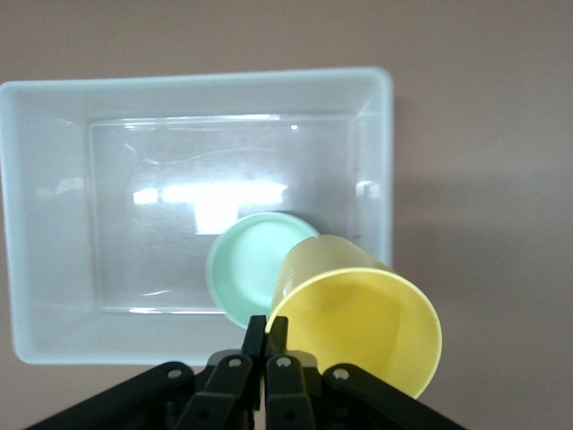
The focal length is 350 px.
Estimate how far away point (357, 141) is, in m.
0.36
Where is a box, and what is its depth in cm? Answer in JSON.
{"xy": [128, 172], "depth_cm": 37.9}
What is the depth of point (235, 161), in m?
0.37
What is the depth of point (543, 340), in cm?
37.1
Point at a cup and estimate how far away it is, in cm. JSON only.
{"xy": [353, 313], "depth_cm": 22.3}
